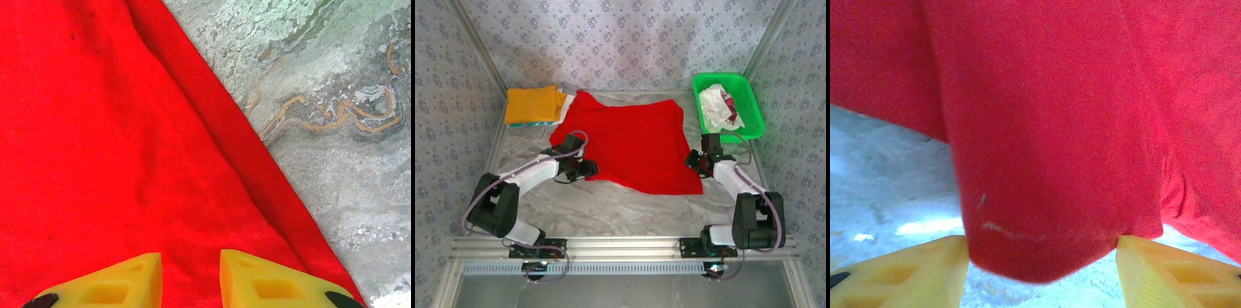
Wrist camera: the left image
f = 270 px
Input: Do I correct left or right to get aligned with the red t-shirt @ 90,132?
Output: left
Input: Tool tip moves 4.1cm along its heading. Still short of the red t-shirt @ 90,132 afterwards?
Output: yes
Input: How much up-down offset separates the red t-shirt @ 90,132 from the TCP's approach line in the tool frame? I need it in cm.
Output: up: 1.7cm
